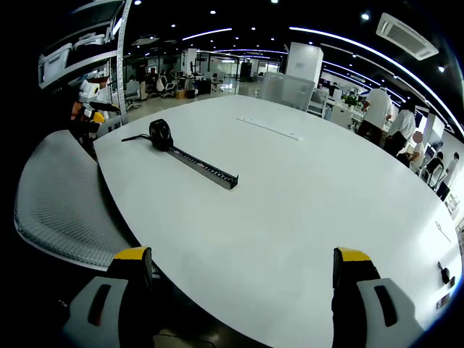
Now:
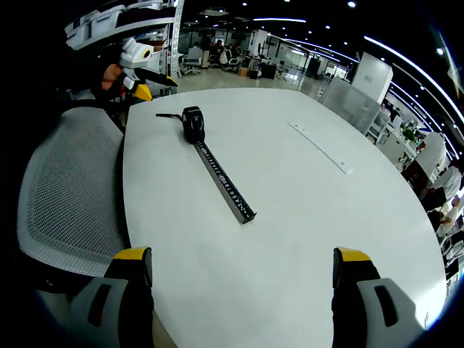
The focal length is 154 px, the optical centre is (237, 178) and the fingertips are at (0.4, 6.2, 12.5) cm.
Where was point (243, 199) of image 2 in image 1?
[223, 171]
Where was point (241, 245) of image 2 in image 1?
[235, 203]
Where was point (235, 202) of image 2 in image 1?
[218, 176]
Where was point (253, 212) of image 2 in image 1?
[235, 176]
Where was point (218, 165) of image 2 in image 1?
[193, 157]
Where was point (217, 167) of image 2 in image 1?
[193, 159]
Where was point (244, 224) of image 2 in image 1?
[231, 189]
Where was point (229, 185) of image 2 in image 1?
[207, 167]
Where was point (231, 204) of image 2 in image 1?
[215, 178]
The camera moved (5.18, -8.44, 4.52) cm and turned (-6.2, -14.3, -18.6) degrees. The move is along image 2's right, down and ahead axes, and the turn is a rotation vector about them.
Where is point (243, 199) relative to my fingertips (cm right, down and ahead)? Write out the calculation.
In image 1: (223, 171)
Lens distortion: small
Without the rotation = (223, 171) rotated by (6.2, 14.3, 18.6) degrees = (267, 156)
Disparity in y = 156 - 199 = -43 px
Pixels from centre = 156 - 178 = -22 px
Depth = (focal length * move down - pixels from centre * move ahead) / disparity = (154 * (-8.44) - (-22) * 4.52) / (-43) = (-1299.76 - (-99.44)) / (-43) = -1200.32 / (-43) = 27.9 cm
Right of the camera ≈ 1.2 cm
Down from the camera ≈ 3.7 cm
Offset = (right, down, depth) - fingertips = (1.2, 3.7, 27.9) - (0.4, 6.2, 12.5) = (0.8, -2.5, 15.4) cm
Between the fingers? no
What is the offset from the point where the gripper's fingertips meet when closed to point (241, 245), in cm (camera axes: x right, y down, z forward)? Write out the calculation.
In image 1: (235, 203)
Lens distortion: too large to triangulate
Depth ≈ 24.2 cm
Right of the camera ≈ 0.6 cm
Down from the camera ≈ 11.2 cm
Offset = (right, down, depth) - fingertips = (0.6, 11.2, 24.2) - (0.4, 6.2, 12.5) = (0.2, 5.0, 11.7) cm
Between the fingers? no
